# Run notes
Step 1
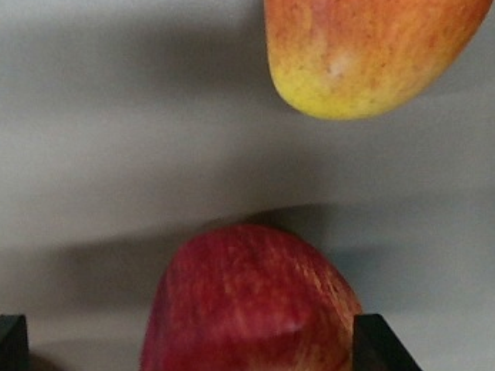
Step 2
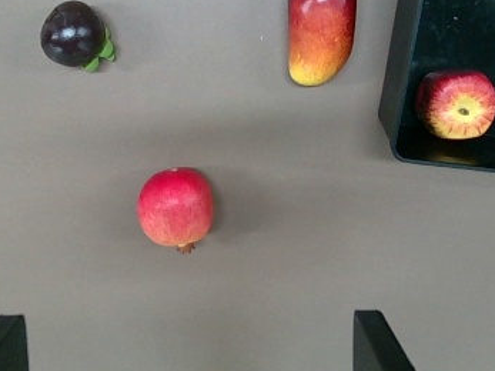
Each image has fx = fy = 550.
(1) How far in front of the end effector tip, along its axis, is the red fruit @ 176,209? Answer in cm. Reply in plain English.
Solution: I'd say 36.4 centimeters.
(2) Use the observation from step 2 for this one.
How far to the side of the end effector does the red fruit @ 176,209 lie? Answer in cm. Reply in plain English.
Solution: 4.1 centimeters left, roughly.
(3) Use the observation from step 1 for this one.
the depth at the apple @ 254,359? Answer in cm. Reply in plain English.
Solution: Looks like 13.9 centimeters.
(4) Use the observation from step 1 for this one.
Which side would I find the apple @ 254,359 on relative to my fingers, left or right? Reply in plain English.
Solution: From what I can see, right.
